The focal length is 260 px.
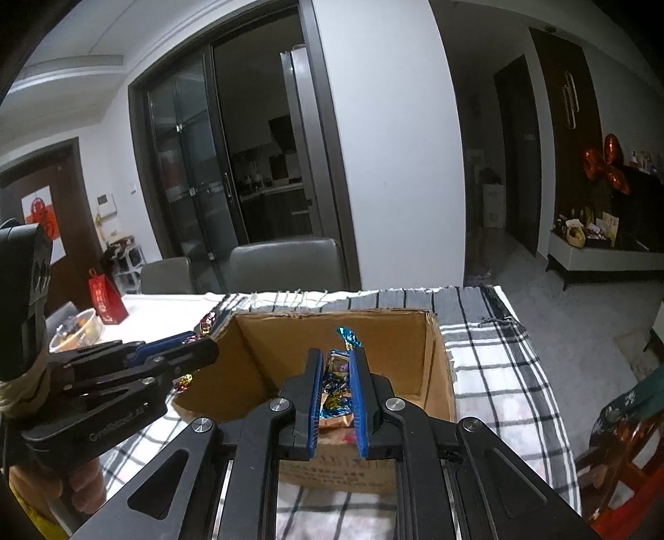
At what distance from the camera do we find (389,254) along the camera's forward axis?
4.449ft

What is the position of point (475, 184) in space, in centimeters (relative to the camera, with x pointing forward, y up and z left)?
(282.4, 133.6, -184.0)

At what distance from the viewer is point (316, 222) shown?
5.356 feet

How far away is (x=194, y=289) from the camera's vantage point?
2.575ft

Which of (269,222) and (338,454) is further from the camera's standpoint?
(269,222)

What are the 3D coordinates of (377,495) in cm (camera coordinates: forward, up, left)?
(20.8, -22.8, -4.5)

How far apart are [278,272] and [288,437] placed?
655 mm

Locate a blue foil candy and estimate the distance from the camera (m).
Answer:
(338, 366), 0.127 m

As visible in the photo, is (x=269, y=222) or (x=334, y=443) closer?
(x=334, y=443)

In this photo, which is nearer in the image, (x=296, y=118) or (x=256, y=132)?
(x=296, y=118)

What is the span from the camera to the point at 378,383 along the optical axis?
0.307ft

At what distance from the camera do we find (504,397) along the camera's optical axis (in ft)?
0.906

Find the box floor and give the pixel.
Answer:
[413,400]

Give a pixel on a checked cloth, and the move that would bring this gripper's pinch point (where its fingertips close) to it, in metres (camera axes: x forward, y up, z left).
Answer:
(498,374), offset (0.186, -0.097, -0.245)

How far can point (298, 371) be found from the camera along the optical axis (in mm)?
326

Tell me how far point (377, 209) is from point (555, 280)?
178.4 centimetres

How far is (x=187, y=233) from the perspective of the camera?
1720 millimetres

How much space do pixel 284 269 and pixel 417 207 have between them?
0.820 meters

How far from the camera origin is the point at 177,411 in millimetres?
177

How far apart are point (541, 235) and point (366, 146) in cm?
204.1

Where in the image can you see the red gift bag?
(106, 301)
